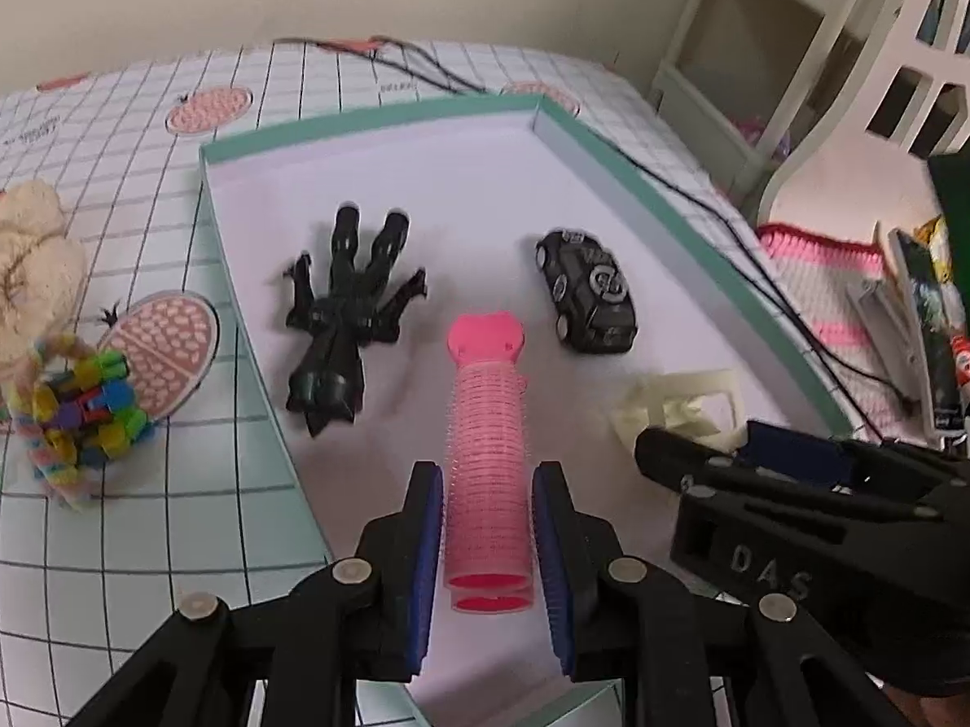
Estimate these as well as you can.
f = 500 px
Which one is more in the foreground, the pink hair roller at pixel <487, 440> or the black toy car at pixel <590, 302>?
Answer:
The pink hair roller is nearer the lens.
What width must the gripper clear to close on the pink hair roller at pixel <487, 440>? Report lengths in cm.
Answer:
About 2.3 cm, judging by the image.
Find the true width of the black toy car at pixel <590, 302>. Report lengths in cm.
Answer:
Best guess: 3.5 cm.
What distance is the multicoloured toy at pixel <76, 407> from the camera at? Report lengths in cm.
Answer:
The depth is 12.7 cm.
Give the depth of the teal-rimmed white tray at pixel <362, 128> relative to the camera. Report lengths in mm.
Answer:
The depth is 269 mm.
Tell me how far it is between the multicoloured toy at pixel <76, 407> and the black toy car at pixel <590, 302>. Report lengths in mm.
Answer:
About 203 mm, straight-line.
